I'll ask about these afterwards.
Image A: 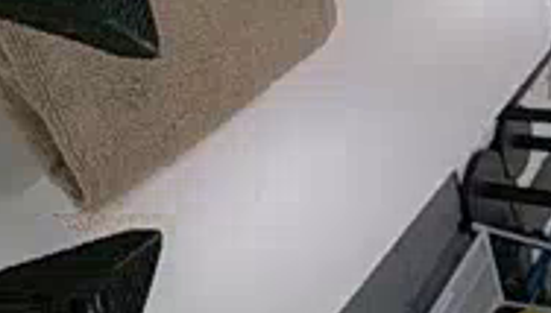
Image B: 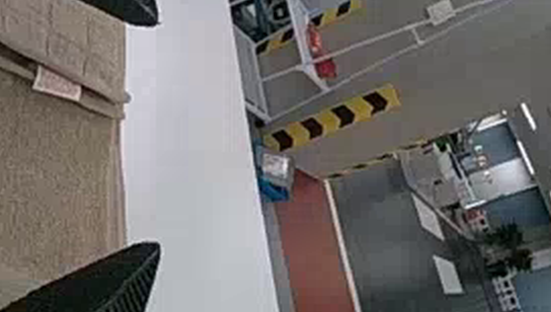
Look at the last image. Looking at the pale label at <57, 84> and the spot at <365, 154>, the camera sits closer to the pale label at <57, 84>.
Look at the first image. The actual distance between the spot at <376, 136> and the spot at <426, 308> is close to 1.83 m.
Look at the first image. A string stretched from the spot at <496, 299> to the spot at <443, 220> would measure 0.47 m.
